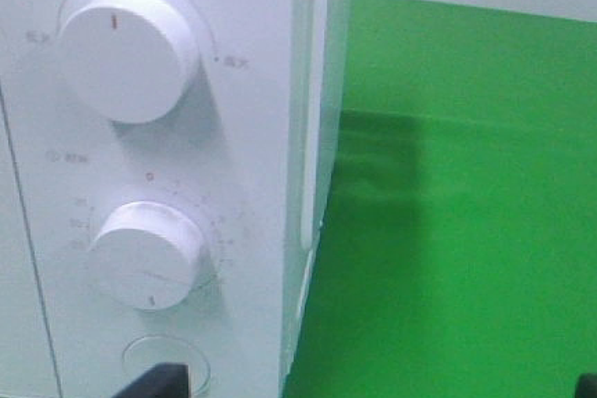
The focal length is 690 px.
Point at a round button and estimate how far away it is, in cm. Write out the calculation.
Position in the image: (128, 47)
Edge pixels: (90, 104), (165, 3)
Apparent size = √((165 - 90)² + (104 - 3)²) = 126 px
True size ≈ 3.8 cm
Distance from the camera = focal length × true size / apparent size = 690 × 3.8 / 126 = 20.8 cm
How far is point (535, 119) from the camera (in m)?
0.689
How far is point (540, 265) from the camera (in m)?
0.469
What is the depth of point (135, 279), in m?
0.245
